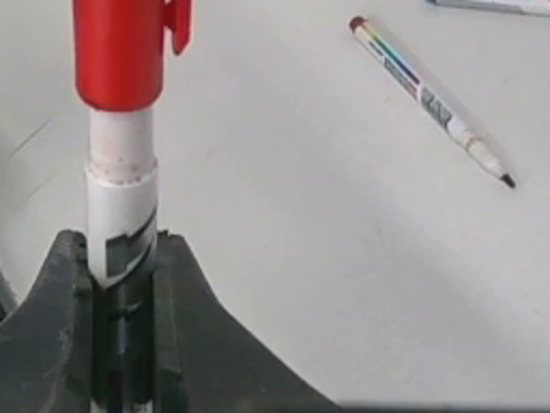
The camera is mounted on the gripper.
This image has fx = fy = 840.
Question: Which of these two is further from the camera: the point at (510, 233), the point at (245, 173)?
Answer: the point at (245, 173)

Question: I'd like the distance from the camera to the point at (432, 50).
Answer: 46.0 cm

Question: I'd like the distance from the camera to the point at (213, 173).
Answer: 48.0 cm

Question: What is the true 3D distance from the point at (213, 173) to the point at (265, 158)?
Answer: 3.2 cm

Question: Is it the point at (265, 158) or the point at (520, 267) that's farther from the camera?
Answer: the point at (265, 158)

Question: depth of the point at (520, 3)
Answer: 44.4 cm

